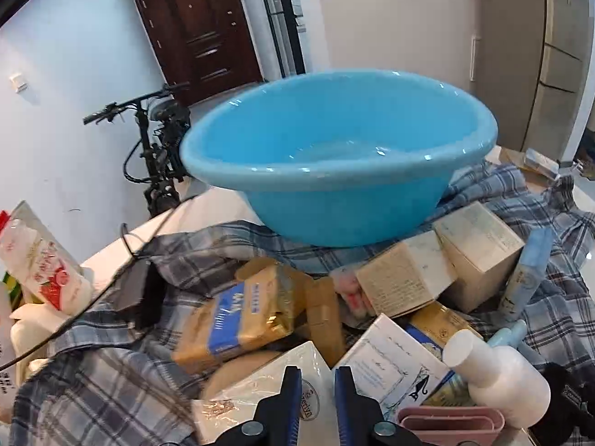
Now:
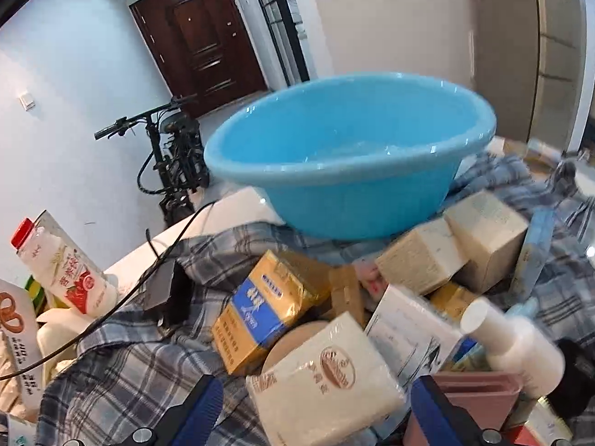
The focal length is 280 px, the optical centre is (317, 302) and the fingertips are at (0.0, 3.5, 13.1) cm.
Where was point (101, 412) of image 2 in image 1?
[71, 417]
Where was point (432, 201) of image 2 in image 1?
[423, 207]
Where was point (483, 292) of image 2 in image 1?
[470, 311]
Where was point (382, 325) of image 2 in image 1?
[369, 351]
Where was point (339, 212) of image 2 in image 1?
[322, 217]
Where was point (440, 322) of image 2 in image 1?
[429, 352]
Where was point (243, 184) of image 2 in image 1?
[218, 185]
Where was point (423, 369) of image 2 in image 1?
[408, 398]
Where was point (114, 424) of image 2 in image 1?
[84, 431]
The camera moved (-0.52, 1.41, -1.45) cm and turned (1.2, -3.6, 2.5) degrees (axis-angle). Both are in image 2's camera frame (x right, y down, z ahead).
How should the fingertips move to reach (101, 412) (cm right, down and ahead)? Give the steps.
Same point in image 1: (71, 417)
Lens distortion: too large to triangulate
Depth by eye ~ 18.4 cm
Right of the camera ~ -19.7 cm
Down from the camera ~ 10.0 cm
From the fingertips = (right, down, depth) - fingertips = (-19.7, 10.0, 18.4) - (0.0, 3.5, 13.1) = (-19.7, 6.5, 5.3) cm
Is that point where the fingertips would close? no
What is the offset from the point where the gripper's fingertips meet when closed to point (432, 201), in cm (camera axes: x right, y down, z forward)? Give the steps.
Same point in image 1: (423, 207)
Lens distortion: too large to triangulate
Depth by eye ~ 23.1 cm
Right of the camera ~ 10.6 cm
Down from the camera ~ -9.3 cm
From the fingertips = (right, down, depth) - fingertips = (10.6, -9.3, 23.1) - (0.0, 3.5, 13.1) = (10.6, -12.8, 10.0) cm
Is that point where the fingertips would close? no
